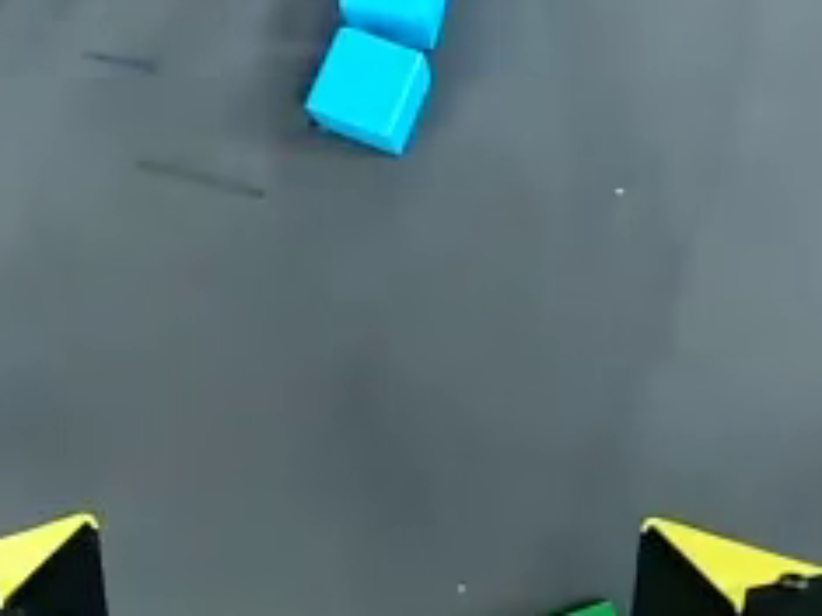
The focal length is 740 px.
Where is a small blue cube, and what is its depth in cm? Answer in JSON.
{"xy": [369, 96], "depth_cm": 23.1}
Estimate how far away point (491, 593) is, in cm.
24.3
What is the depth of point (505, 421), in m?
0.25
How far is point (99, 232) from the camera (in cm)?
27.3
